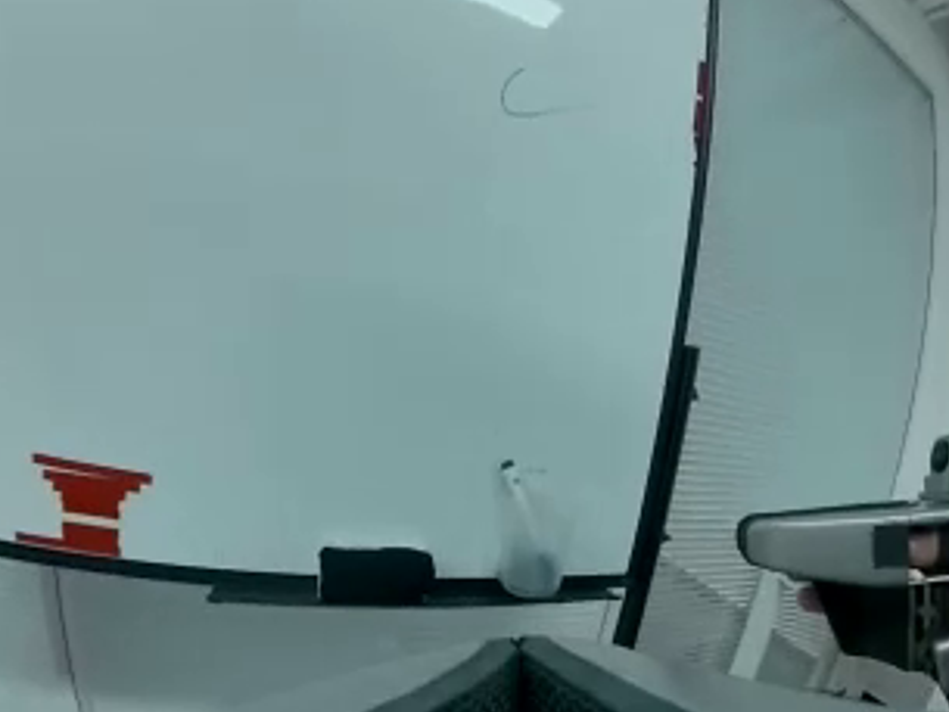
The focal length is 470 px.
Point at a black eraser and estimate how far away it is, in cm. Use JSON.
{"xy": [378, 570], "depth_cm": 46.4}
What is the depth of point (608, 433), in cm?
57.5
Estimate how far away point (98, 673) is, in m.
0.47
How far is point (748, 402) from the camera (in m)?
1.06
